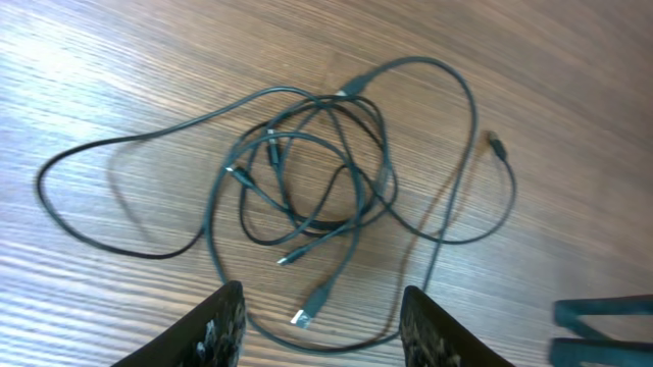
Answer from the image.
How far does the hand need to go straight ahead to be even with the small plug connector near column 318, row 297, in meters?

0.14 meters.

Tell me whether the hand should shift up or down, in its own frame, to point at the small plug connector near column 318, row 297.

Down.

